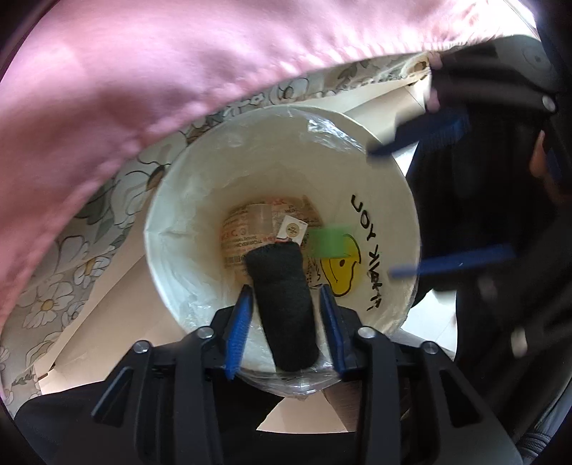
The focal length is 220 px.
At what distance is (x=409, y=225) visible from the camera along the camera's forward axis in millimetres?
198

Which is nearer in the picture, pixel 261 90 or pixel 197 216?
pixel 261 90

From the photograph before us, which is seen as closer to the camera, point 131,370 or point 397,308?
point 131,370

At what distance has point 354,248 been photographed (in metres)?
0.31

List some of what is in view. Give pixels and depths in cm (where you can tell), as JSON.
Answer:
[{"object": "black foam tube", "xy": [282, 297], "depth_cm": 9.1}, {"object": "white trash bin", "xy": [400, 200], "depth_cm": 20.5}, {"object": "floral sheet", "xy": [72, 258]}, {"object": "pink bedspread", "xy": [142, 72]}]

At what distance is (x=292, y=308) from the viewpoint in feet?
0.30

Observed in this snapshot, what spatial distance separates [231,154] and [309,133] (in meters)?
0.08

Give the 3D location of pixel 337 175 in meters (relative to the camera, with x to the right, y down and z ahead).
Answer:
(0.064, -0.080, 0.273)

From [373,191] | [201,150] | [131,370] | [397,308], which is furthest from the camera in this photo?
[373,191]

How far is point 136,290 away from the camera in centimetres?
41.6

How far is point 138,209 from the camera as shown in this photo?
15.0cm

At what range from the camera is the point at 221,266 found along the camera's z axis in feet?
1.22

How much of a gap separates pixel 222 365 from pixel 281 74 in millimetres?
109

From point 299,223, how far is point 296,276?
0.33 metres

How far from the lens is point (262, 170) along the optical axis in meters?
0.29

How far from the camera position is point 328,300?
0.10m

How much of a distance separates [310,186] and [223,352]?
307 mm

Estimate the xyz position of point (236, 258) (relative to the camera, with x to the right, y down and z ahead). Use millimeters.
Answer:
(-101, 41, 422)
